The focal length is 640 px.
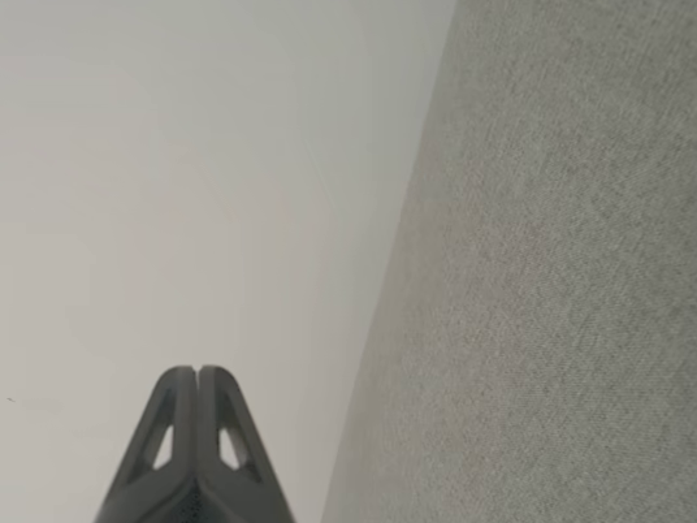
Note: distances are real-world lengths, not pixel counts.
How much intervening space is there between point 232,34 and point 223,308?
0.783ft

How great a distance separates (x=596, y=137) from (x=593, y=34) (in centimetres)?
3.1

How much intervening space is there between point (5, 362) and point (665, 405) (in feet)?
1.777

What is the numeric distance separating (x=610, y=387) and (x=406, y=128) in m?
0.409

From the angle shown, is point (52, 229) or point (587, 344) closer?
point (587, 344)

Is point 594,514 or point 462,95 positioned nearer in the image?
point 594,514

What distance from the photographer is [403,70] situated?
1.815ft

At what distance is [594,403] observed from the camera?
0.202m

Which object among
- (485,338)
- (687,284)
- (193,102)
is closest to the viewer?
(687,284)

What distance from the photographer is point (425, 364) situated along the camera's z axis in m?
0.329

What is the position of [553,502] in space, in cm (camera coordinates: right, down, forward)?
(6.3, 7.6, 22.0)

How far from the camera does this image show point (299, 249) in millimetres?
586

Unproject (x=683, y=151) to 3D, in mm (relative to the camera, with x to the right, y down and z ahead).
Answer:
(78, -26, 174)

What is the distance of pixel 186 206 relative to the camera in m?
0.536

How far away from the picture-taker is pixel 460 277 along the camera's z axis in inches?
11.50

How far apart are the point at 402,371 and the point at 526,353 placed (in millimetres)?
128

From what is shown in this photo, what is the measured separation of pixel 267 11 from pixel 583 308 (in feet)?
1.247

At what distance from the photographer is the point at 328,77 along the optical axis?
0.537 m

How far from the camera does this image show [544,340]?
228 millimetres

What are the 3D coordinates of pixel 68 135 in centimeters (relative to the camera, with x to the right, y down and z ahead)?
(-22.3, -10.3, 48.6)

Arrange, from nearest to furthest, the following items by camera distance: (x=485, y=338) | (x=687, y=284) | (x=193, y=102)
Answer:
(x=687, y=284) → (x=485, y=338) → (x=193, y=102)

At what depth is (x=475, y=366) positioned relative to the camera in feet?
0.895

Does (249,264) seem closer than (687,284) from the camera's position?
No
